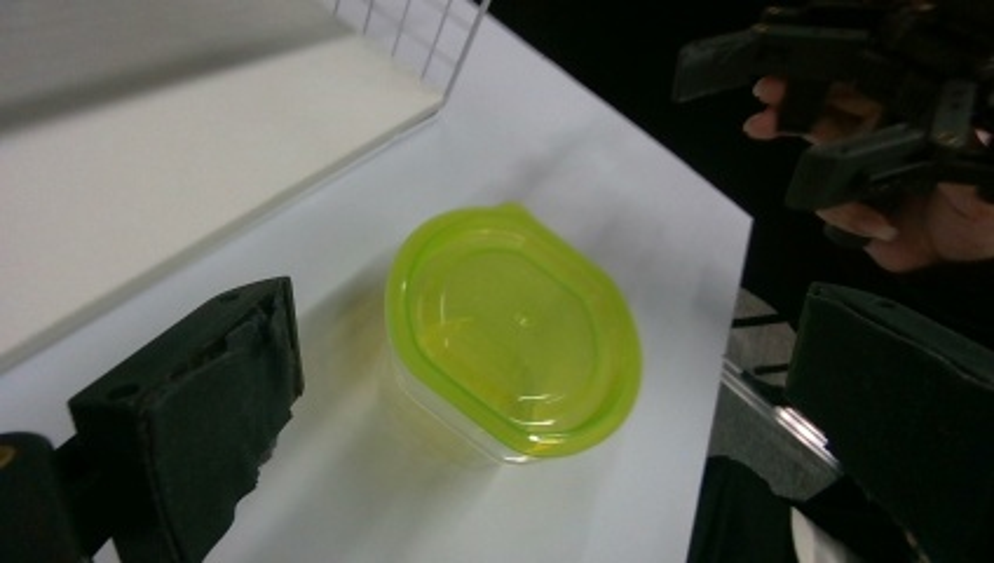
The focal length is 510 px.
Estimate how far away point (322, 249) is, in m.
0.245
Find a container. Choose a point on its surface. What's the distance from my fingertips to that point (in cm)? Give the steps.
Where the fingertips would meet: pixel (540, 315), depth ≈ 11.4 cm
Container: pixel (516, 327), depth ≈ 19.8 cm
Ahead = object depth − fingertip depth = 19.8 − 11.4 = 8.4 cm
Right of the fingertips ≈ -0.2 cm
Down from the fingertips ≈ 1.0 cm
Total distance = √(ahead² + right² + down²) = √(8.4² + (-0.2)² + 1.0²) = 8.5 cm
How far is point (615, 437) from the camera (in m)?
0.256
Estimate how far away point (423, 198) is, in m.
0.297
